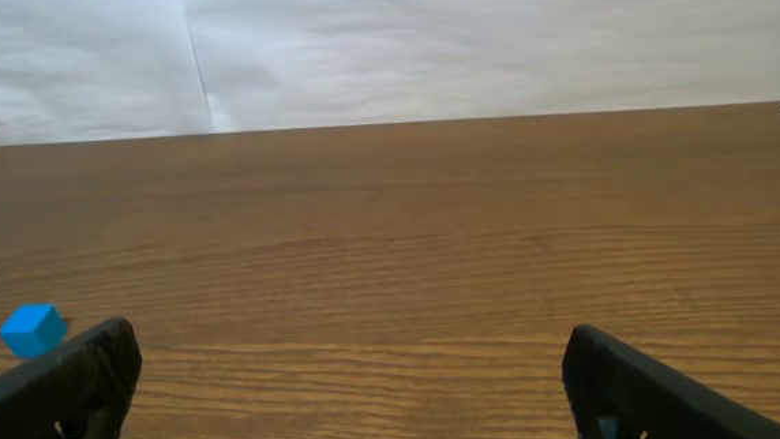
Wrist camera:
is the blue cube at pixel <33, 329> more right than the gripper fingers
a: Yes
b: No
-> b
How far does the hand have to reach forward to get level with the blue cube at pixel <33, 329>?
a: 5.1in
b: 7.6in
c: 3.4in
d: 2.3in
-> a
